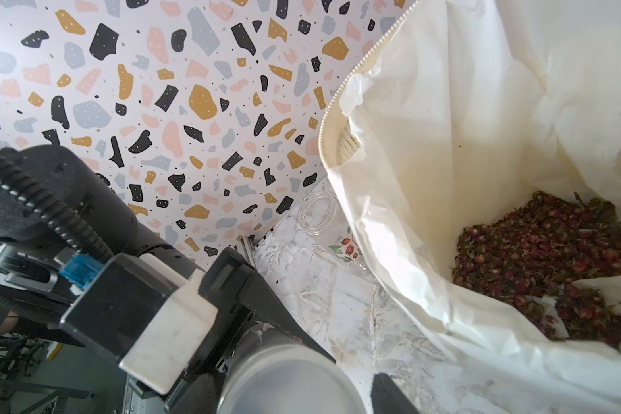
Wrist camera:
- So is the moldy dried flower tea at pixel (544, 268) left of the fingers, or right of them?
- right
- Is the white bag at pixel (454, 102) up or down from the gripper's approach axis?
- up
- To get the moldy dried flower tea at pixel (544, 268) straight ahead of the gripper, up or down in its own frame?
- down
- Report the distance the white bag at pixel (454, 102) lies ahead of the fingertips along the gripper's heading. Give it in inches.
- 8.4 in
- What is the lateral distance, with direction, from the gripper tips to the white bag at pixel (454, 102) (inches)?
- 5.8 in right
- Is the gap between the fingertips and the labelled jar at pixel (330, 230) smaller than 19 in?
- yes
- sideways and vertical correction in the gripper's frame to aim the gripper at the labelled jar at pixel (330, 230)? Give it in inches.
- 2.0 in right / 3.1 in down
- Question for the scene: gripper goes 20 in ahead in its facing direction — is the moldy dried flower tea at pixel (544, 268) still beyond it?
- no
